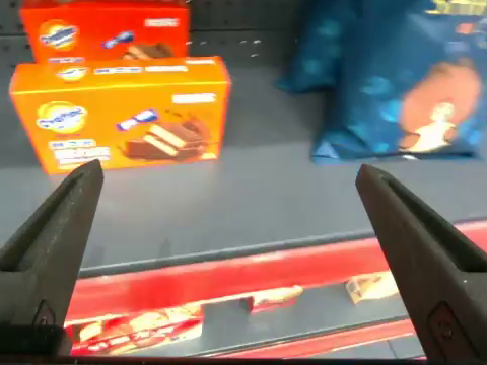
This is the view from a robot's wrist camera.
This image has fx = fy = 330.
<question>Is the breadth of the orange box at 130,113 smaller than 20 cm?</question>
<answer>yes</answer>
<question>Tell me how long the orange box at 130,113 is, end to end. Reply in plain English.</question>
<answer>Probably 17.3 cm.</answer>
